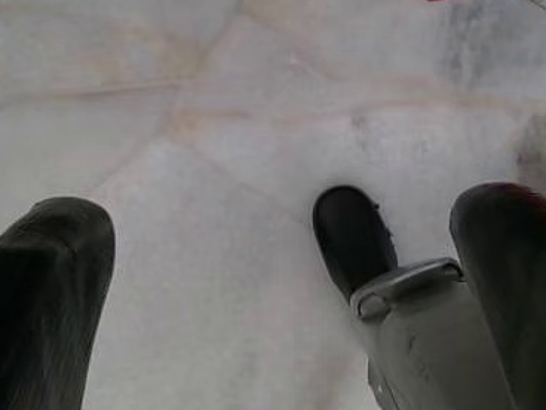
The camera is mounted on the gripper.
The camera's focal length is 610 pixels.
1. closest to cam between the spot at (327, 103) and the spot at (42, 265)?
the spot at (42, 265)
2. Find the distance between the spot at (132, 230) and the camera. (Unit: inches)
approx. 25.5 inches
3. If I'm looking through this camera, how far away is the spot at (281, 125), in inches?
approx. 25.1 inches
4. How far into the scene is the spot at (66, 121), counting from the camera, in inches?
approx. 25.3 inches
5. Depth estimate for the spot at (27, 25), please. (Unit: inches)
approx. 25.0 inches
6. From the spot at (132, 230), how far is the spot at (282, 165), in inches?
approx. 6.9 inches
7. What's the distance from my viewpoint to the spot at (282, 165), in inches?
approx. 25.2 inches
